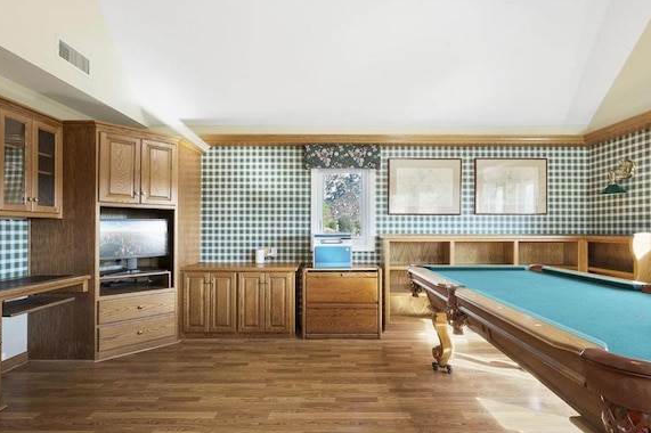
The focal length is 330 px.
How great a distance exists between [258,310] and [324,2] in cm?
327

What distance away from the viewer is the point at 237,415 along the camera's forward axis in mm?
2311

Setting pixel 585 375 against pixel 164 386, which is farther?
pixel 164 386

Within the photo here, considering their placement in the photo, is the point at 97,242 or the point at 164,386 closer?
the point at 164,386

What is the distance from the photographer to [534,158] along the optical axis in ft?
14.9

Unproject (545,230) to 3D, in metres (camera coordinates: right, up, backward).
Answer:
(2.98, -0.19, -4.53)

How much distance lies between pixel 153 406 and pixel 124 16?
351 cm

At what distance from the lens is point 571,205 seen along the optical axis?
14.9 feet

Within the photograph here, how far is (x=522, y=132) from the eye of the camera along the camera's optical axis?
176 inches

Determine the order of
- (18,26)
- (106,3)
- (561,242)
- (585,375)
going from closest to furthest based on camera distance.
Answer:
(585,375) < (18,26) < (106,3) < (561,242)

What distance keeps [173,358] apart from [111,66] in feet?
9.94

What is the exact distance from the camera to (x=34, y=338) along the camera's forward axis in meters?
3.26

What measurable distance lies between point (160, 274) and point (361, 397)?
254cm

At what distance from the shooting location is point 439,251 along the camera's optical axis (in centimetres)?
447

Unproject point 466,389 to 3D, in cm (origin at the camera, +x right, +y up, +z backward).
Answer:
(115, -141, -270)

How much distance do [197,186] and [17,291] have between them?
7.32ft

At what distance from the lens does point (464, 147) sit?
4.55 metres

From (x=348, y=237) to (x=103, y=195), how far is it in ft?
8.75

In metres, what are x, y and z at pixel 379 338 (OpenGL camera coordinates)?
(0.63, -1.44, -3.89)

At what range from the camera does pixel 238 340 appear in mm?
3866

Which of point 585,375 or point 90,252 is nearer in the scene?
point 585,375

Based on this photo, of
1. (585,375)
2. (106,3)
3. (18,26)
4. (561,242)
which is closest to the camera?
(585,375)

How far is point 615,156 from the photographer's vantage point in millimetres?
4120
